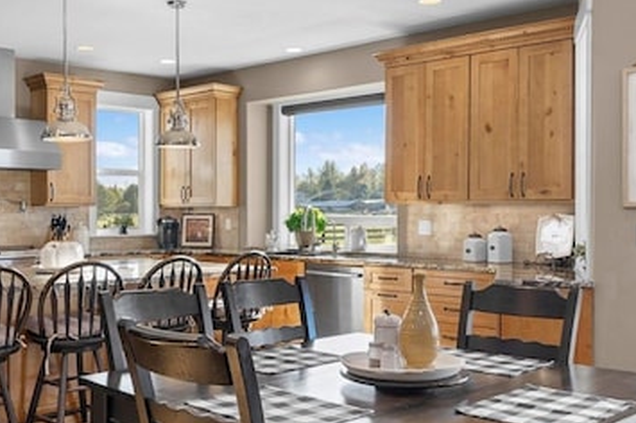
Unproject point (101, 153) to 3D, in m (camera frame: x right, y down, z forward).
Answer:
(-2.17, -0.58, 7.55)

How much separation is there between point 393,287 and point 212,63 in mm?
3032

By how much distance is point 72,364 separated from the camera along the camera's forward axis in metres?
4.27

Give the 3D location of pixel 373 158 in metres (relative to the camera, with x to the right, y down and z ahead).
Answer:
(0.48, -0.46, 6.81)

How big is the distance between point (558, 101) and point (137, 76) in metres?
4.35

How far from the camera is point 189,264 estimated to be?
167 inches

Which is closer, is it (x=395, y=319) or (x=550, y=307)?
(x=395, y=319)

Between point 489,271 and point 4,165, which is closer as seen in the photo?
point 489,271

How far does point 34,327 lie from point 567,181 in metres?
3.30

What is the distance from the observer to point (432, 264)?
5350mm

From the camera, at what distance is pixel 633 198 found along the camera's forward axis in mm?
3906

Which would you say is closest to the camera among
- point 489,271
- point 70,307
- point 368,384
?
point 368,384

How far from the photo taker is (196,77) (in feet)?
26.0

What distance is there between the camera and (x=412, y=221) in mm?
6234

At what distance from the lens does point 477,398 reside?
202 cm

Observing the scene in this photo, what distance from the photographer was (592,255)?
4.15 metres

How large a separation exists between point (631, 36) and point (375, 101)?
2.99m

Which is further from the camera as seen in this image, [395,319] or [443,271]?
[443,271]

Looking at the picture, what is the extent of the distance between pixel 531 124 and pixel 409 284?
1.33 meters

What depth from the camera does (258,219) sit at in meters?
7.43

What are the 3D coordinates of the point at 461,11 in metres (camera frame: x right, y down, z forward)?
(0.98, -1.38, 5.45)

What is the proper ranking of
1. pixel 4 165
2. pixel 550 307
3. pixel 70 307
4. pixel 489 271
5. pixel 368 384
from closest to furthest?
pixel 368 384 → pixel 550 307 → pixel 70 307 → pixel 489 271 → pixel 4 165

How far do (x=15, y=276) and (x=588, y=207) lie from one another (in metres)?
3.20
